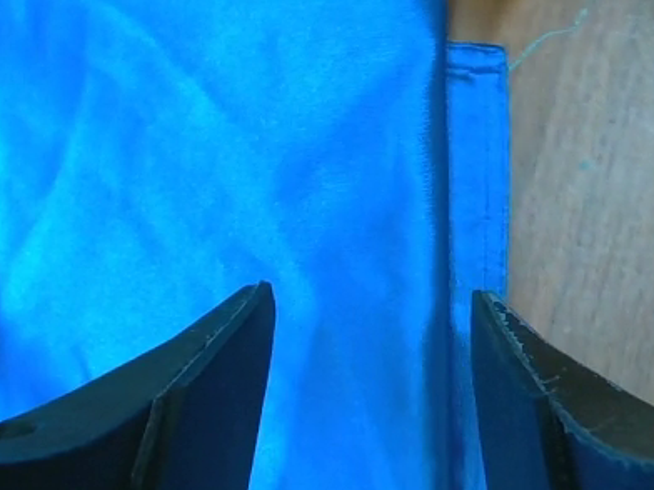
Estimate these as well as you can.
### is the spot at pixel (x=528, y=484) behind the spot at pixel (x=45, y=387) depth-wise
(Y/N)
N

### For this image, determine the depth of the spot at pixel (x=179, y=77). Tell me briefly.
19.7 centimetres, roughly.

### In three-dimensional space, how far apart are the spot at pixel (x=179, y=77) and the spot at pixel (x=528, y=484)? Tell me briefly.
Around 15.6 centimetres.

